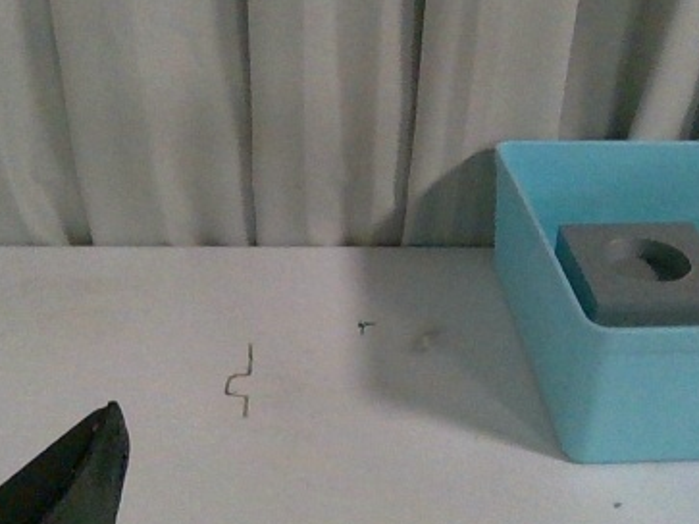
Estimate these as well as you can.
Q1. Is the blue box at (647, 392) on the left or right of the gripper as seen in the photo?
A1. right

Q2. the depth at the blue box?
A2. 0.406 m

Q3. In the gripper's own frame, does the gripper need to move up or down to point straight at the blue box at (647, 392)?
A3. down

